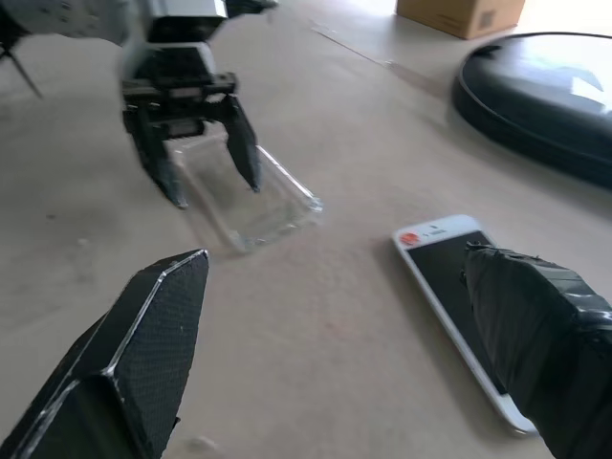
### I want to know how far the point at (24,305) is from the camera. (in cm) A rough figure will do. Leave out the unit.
21

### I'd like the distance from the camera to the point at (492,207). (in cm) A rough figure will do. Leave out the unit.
25

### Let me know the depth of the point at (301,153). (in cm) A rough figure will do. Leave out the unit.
30

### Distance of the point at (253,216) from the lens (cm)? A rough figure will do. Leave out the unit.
26

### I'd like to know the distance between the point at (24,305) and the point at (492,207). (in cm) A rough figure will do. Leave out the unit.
29

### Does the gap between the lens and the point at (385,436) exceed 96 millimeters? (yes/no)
Yes.

